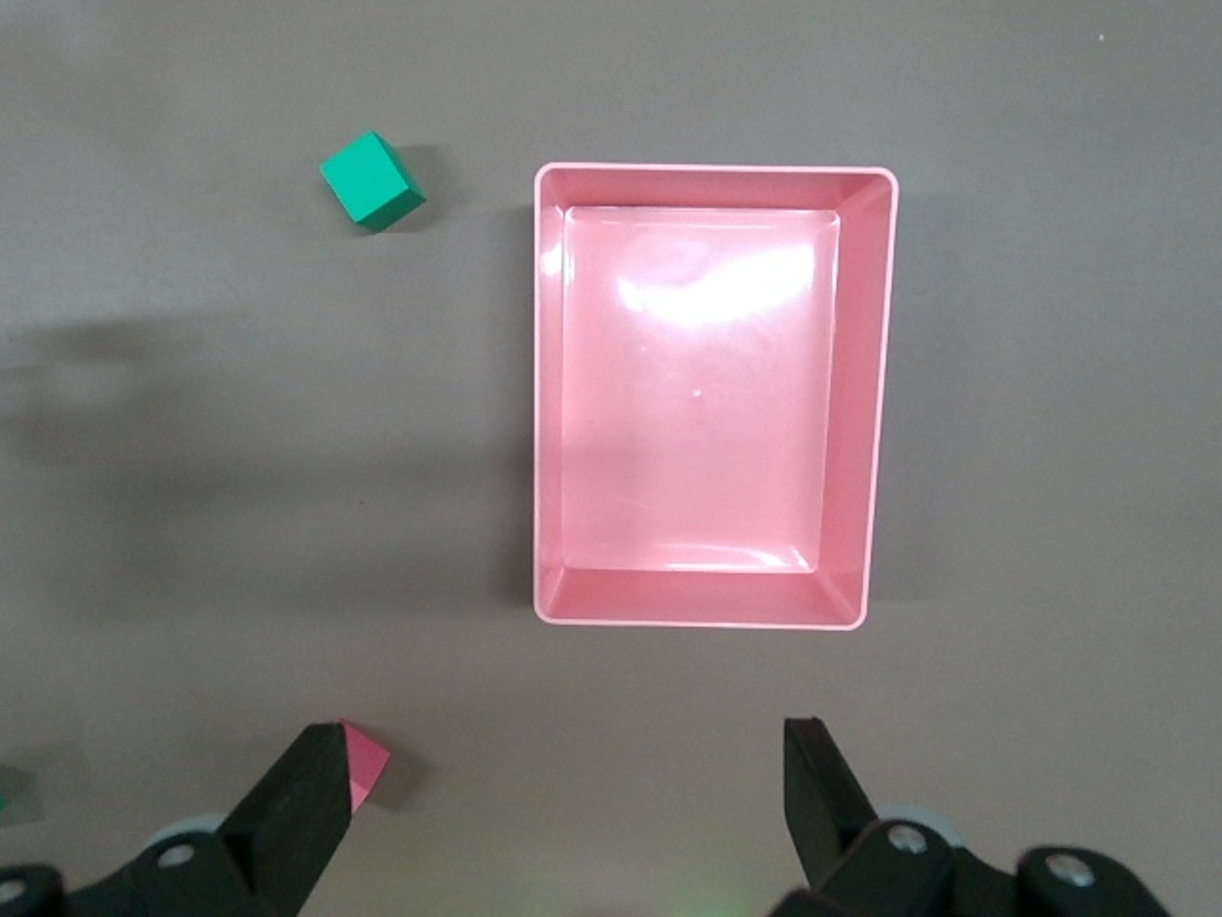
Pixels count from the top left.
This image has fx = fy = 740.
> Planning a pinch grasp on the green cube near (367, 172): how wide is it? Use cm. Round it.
5 cm
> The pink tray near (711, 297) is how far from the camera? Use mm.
593 mm
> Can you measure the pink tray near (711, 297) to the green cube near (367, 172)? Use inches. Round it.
11 in
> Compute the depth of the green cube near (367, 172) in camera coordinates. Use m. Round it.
0.54 m
